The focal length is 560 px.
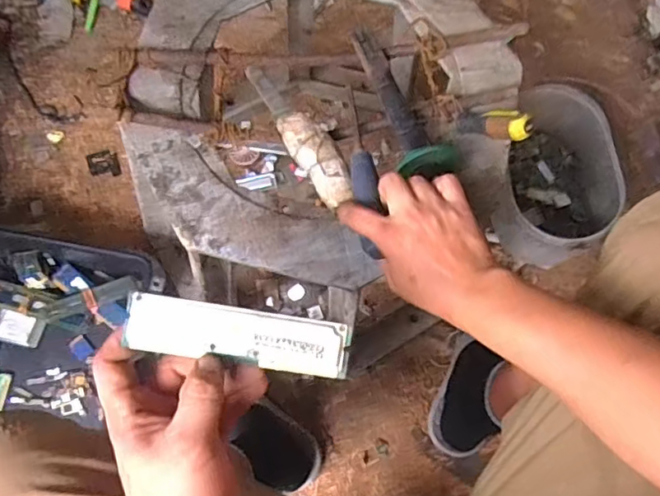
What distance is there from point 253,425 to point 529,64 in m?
0.775

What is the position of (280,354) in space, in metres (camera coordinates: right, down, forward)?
(-0.029, 0.062, 0.326)

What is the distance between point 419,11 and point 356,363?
0.484 metres

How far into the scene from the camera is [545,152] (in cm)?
92.9

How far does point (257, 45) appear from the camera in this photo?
3.338 ft

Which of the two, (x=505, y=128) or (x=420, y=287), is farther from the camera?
(x=505, y=128)

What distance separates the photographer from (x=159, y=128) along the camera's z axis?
1.804ft

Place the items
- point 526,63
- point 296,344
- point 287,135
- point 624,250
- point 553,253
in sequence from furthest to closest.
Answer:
point 526,63 → point 553,253 → point 287,135 → point 624,250 → point 296,344

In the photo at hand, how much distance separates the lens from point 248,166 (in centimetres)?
92.1

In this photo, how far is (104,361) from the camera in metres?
0.323

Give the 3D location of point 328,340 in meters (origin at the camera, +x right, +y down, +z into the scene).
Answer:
(-0.001, 0.054, 0.327)

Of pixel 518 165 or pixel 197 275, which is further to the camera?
pixel 518 165

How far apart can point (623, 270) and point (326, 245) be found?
24.8 centimetres

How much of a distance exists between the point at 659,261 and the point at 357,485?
54.8 cm

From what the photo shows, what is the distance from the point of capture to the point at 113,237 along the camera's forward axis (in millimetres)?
898

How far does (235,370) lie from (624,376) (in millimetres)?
226

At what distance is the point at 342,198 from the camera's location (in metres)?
0.523

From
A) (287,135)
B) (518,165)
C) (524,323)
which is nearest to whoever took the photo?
(524,323)

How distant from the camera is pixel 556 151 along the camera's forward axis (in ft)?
3.008

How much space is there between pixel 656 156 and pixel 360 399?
546 millimetres

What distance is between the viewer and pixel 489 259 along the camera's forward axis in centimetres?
43.2

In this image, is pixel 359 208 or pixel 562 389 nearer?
pixel 562 389

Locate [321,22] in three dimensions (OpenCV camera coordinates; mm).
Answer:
(-16, -419, 1042)
